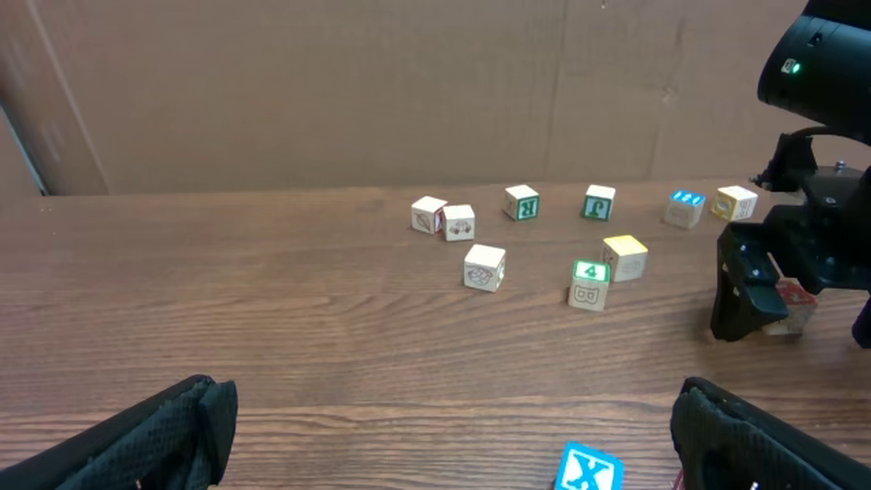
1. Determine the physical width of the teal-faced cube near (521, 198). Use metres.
0.04 m.
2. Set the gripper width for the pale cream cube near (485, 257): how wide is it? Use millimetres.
36 mm.
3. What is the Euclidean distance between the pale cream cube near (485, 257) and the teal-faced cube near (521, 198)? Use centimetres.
14 cm.
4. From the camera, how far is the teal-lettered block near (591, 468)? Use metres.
0.22 m.
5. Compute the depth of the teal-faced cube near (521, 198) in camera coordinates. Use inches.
20 in.
